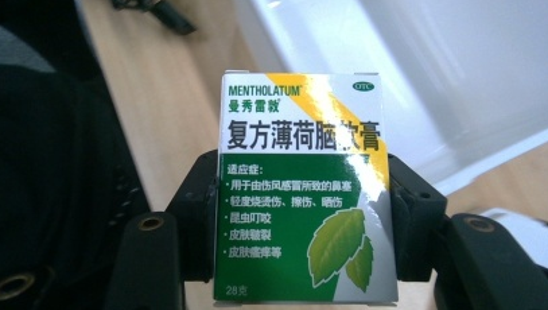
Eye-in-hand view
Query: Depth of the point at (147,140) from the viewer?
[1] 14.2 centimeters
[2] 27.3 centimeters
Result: [2] 27.3 centimeters
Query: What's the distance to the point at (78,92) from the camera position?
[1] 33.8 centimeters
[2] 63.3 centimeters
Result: [1] 33.8 centimeters
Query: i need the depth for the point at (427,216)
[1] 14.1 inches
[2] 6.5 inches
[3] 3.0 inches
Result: [3] 3.0 inches
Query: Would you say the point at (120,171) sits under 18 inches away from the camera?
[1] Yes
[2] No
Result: [1] Yes
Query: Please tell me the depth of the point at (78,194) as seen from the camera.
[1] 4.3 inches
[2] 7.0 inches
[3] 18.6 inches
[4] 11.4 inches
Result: [4] 11.4 inches
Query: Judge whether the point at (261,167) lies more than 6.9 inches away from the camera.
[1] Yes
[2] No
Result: [2] No
